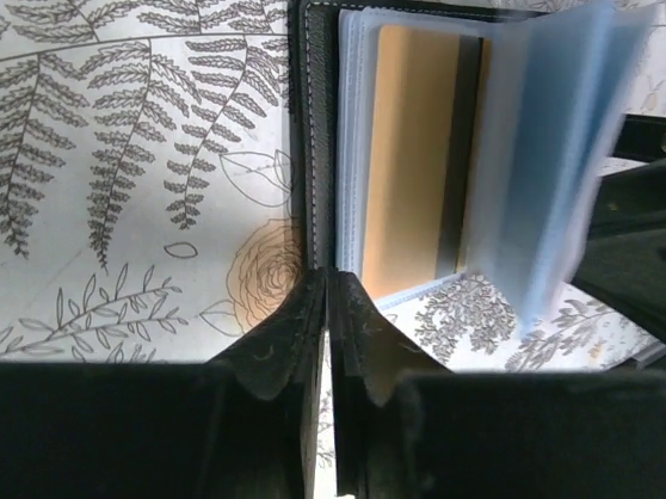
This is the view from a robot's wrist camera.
[request] Hey, is the gold card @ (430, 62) within 10 cm of your fingertips right now? Answer yes or no.
[reply] Yes.
